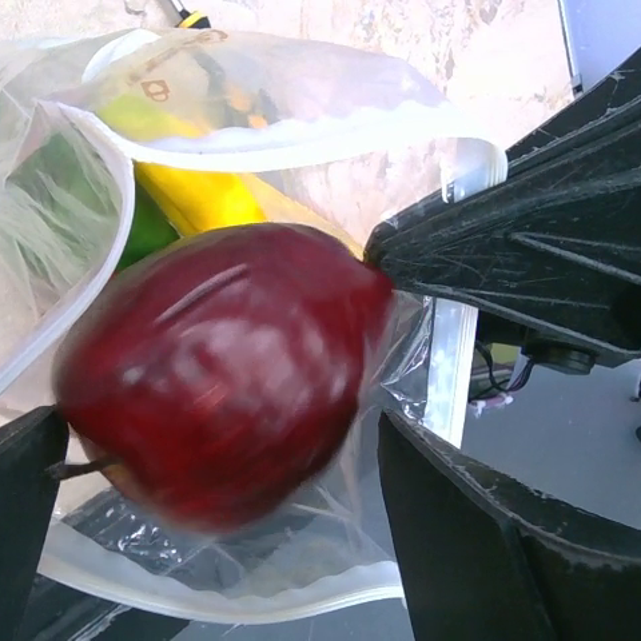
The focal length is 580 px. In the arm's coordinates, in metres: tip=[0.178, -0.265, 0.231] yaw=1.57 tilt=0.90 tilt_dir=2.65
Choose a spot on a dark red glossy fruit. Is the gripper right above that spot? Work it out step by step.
Dark red glossy fruit: pixel (215, 361)
Spot straight below the gripper: (220, 418)
Error right in the picture: about -0.012 m
Error up in the picture: about 0.018 m
Picture right, in the arm's axes = (cos(yaw), sin(yaw)) = (cos(1.57), sin(1.57)) = (0.001, 1.000)
Picture up, in the arm's axes = (-sin(yaw), cos(yaw)) = (-1.000, 0.001)
Move = error right * picture right + error up * picture up = -0.012 * (0.001, 1.000) + 0.018 * (-1.000, 0.001) = (-0.018, -0.012) m
Target = tip + move = (0.178, -0.265) + (-0.018, -0.012) = (0.160, -0.277) m
Length of the move = sqrt((-0.018)^2 + (-0.012)^2) = 0.022 m
Lined up (within 0.02 m)? 0.022 >= 0.02, so no
